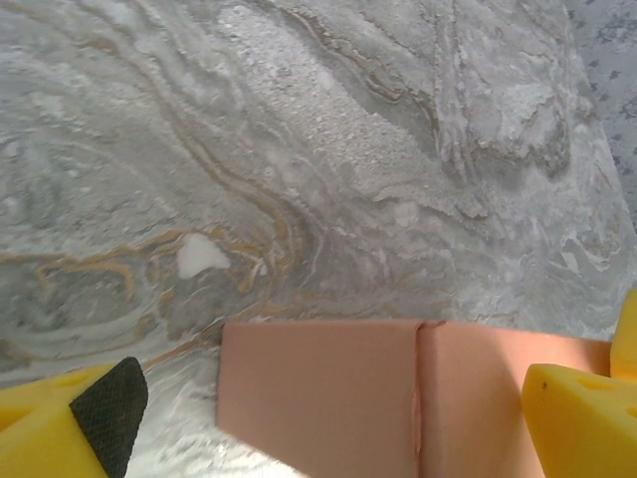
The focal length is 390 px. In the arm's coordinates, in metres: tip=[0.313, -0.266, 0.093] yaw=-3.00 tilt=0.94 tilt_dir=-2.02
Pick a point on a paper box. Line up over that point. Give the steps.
Paper box: pixel (328, 389)
Spot straight below the gripper: (328, 386)
Offset right in the picture ≈ 0.004 m
Offset up in the picture ≈ -0.001 m
Picture right, in the arm's axes = (cos(yaw), sin(yaw)) = (cos(-3.00), sin(-3.00)) = (-0.990, -0.141)
Picture up, in the arm's axes = (-sin(yaw), cos(yaw)) = (0.141, -0.990)
Move = offset right × picture right + offset up × picture up = 0.004 × (-0.990, -0.141) + (-0.001) × (0.141, -0.990) = (-0.004, 0.000) m
New position = tip + move = (0.313, -0.266) + (-0.004, 0.000) = (0.309, -0.266) m
Length of the move = √((-0.004)² + 0.000²) = 0.004 m
Already lined up (within 0.02 m)? 0.004 < 0.02, so yes
